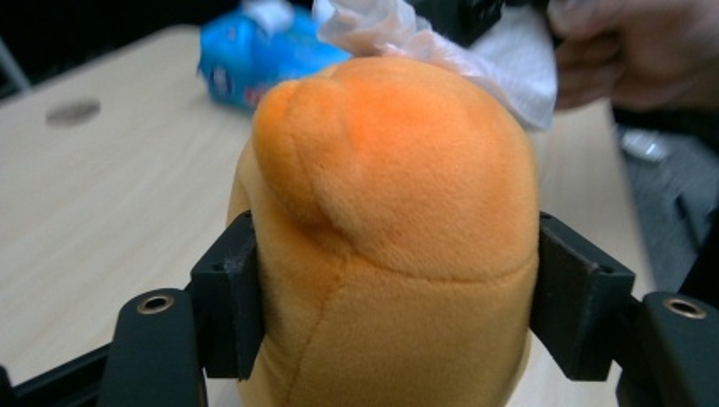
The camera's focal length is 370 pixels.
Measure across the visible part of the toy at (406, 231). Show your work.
Actual span ≈ 5.9 cm
Endpoints: (255, 231), (536, 231)
Span in the image = 536 - 255 = 281 px
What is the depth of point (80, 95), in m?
0.405
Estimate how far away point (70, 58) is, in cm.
186.4
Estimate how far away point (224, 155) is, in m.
0.321
